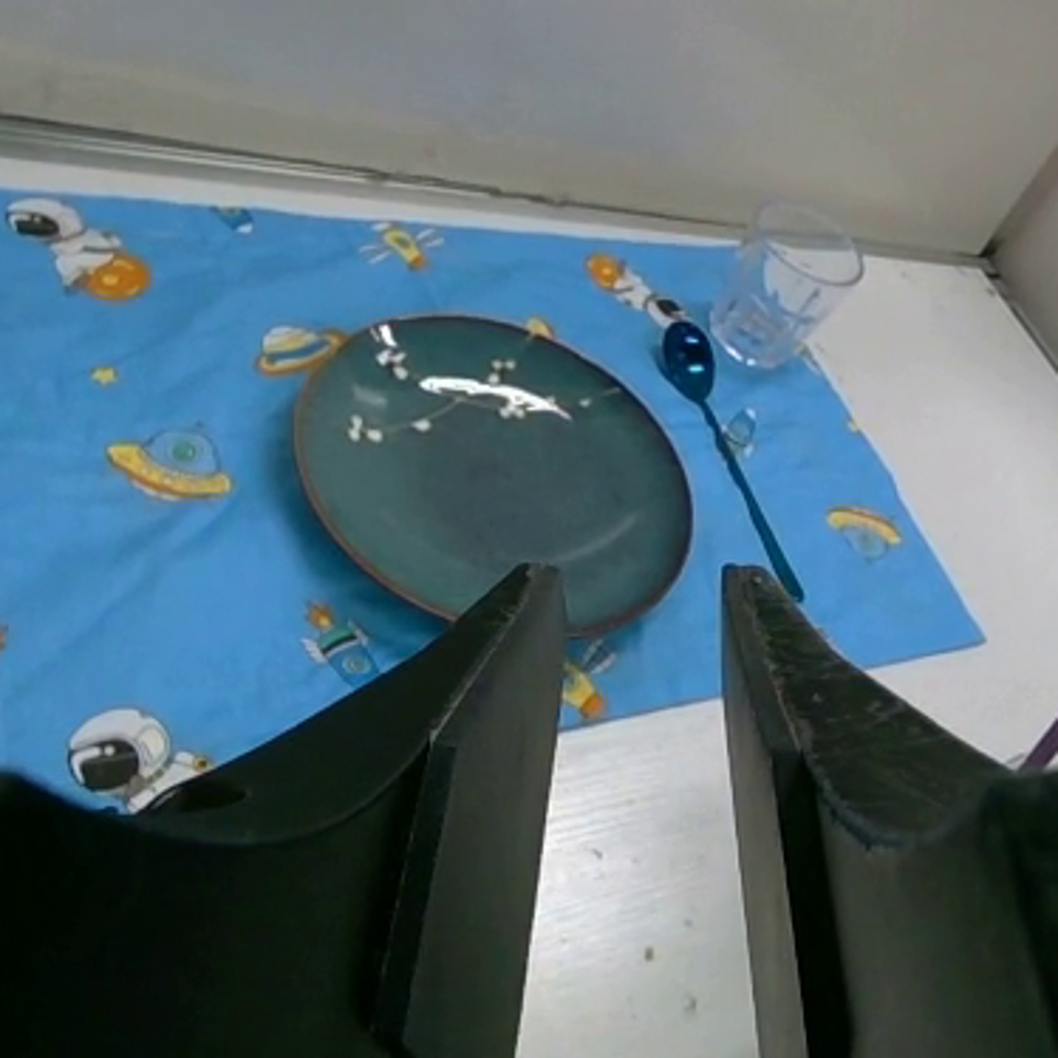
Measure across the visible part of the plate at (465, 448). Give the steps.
True size ≈ 21.1 cm
Opposite edges: (294, 448), (687, 493)
Size in the image = √((687 - 294)² + (493 - 448)²) = 396 px
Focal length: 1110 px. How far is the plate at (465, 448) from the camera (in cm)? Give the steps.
Distance from the camera = focal length · true size / size in the image = 1110 · 21.1 / 396 = 59.1 cm
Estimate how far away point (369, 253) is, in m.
0.669
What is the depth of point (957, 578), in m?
0.717
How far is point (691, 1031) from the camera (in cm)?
45.2
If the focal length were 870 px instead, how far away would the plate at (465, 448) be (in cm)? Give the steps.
Distance from the camera = focal length · true size / size in the image = 870 · 21.1 / 396 = 46.4 cm
